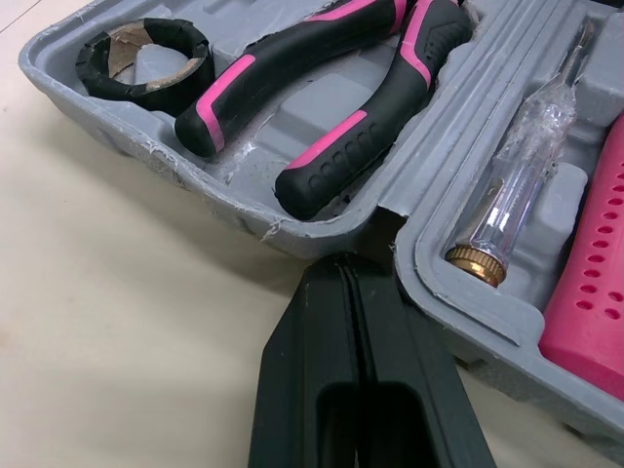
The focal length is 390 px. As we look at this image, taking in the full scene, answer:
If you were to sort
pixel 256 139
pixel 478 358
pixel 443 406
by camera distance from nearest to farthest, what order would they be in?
1. pixel 443 406
2. pixel 478 358
3. pixel 256 139

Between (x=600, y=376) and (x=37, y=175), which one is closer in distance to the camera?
(x=600, y=376)

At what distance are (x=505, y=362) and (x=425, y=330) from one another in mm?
17

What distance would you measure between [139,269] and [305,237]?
0.05m

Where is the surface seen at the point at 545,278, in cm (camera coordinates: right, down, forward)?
(5.8, 1.1, 9.4)

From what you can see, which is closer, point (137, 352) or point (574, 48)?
point (137, 352)

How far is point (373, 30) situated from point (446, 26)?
24mm

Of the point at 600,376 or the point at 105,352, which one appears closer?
the point at 600,376

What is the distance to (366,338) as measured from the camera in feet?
0.21

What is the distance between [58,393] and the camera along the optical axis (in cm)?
8.7

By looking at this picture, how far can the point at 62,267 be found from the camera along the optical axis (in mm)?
103

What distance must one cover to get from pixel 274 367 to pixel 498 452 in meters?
0.05

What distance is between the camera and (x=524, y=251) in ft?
0.31

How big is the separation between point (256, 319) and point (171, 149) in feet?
0.16

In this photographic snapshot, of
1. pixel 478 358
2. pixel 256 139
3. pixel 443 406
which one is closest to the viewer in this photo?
pixel 443 406

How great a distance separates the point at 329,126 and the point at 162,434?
0.09 metres

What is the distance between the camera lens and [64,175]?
11.8 cm

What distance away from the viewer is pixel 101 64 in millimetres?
121

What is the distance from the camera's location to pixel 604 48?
125mm

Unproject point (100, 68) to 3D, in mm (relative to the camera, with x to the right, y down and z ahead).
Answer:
(-66, -51, 120)

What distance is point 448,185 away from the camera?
0.09m

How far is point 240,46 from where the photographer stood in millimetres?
123

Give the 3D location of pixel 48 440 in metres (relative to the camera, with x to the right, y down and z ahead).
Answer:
(-0.057, 0.045, 0.082)
